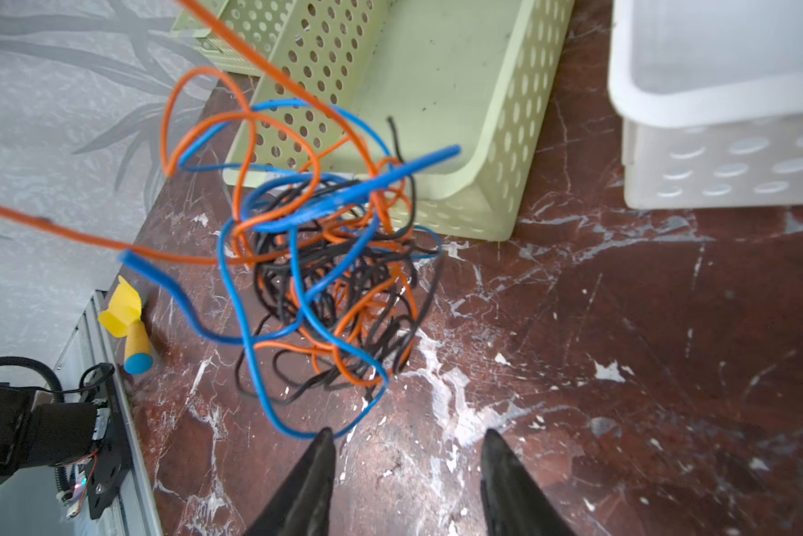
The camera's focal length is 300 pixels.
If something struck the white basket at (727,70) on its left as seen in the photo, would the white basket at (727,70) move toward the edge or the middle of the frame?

the edge

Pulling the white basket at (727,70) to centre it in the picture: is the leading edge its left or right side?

left

